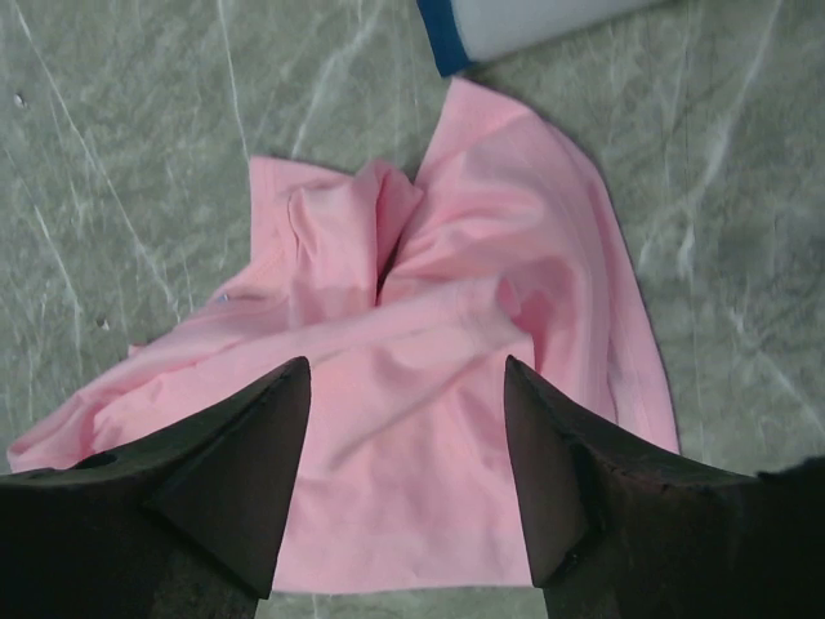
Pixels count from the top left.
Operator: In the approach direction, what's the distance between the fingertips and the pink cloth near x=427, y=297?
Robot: 0.057 m
